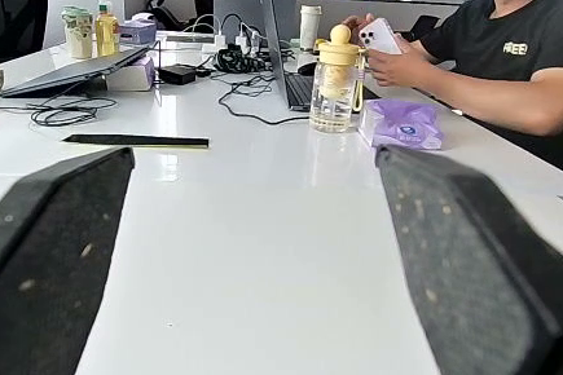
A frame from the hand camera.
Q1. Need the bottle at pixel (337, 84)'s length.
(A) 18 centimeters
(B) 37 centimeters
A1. A

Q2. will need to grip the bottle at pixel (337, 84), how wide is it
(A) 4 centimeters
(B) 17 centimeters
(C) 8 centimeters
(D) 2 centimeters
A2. C

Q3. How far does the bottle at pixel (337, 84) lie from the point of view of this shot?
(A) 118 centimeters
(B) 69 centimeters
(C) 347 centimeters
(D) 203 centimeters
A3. B

